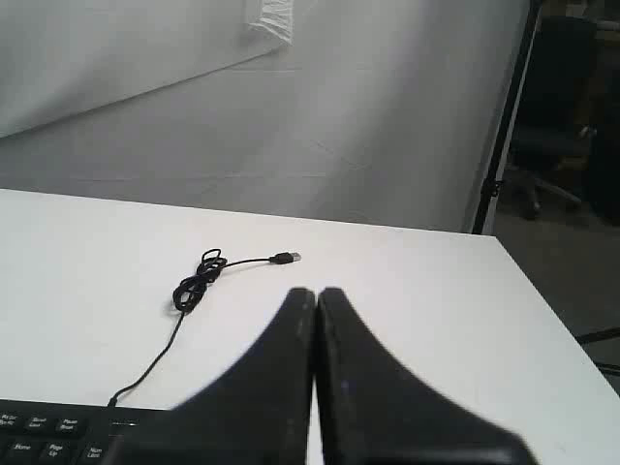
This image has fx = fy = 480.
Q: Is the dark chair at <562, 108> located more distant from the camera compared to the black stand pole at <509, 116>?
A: yes
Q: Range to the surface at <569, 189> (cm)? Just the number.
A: 257.3
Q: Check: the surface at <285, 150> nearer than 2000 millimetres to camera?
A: yes
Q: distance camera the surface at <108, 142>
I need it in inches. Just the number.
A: 40.0
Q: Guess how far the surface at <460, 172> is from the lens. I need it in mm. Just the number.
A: 1077
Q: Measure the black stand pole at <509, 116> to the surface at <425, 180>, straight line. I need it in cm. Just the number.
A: 21.8
